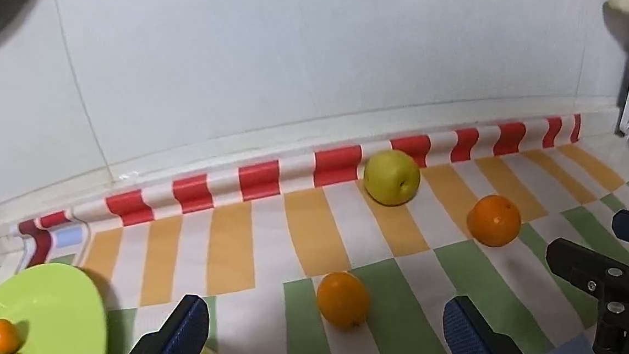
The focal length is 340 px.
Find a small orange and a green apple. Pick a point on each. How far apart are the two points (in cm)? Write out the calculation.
Small orange: pixel (342, 300), depth: about 19.7 cm
Green apple: pixel (392, 177), depth: about 27.7 cm
Difference in the image plane: about 9.3 cm
Depth difference = 27.7 - 19.7 = 8.0 cm
Distance = sqrt(difference in the image plane^2 + depth difference^2) = sqrt(9.3^2 + 8.0^2) = 12.3 cm
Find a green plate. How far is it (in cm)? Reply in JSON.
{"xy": [55, 319], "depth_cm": 20.6}
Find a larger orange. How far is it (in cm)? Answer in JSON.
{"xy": [493, 220], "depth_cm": 23.6}
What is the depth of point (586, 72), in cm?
34.2
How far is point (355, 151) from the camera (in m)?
0.313
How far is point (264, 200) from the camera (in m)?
0.323
